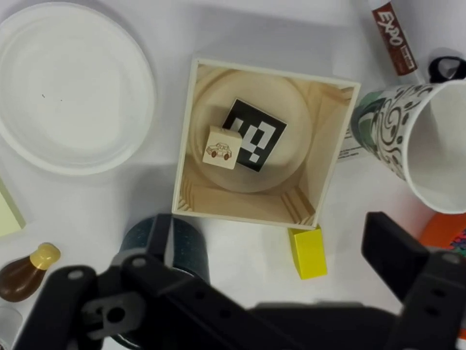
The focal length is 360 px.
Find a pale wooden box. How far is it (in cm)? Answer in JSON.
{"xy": [247, 217], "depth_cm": 32.6}
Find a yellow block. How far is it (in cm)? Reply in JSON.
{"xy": [309, 253], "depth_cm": 37.7}
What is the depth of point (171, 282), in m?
0.098
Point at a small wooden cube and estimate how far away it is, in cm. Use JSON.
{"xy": [222, 148], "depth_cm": 31.5}
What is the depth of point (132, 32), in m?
0.309
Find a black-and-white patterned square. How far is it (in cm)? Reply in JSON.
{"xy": [263, 138], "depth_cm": 33.9}
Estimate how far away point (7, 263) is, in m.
0.398
